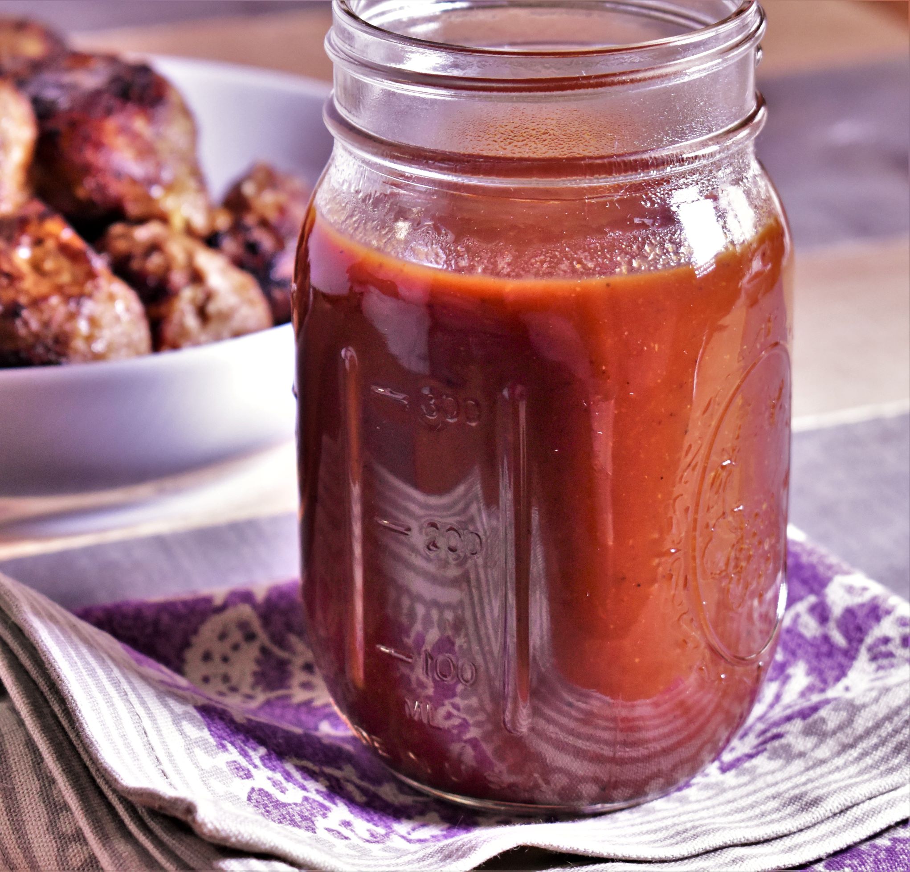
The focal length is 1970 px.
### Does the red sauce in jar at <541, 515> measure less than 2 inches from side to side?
no

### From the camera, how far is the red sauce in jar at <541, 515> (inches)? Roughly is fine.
I'd say 12 inches.

